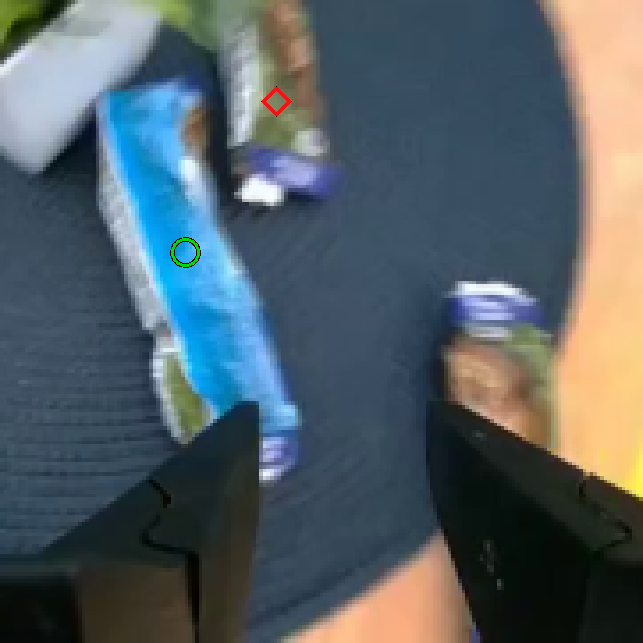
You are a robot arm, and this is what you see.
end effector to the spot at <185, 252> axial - 3.0 in.
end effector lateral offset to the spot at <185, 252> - Left by 1.6 in.
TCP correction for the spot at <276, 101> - Left by 0.5 in and up by 2.1 in.
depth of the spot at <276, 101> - 7.9 in.
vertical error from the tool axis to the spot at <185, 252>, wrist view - Up by 0.5 in.
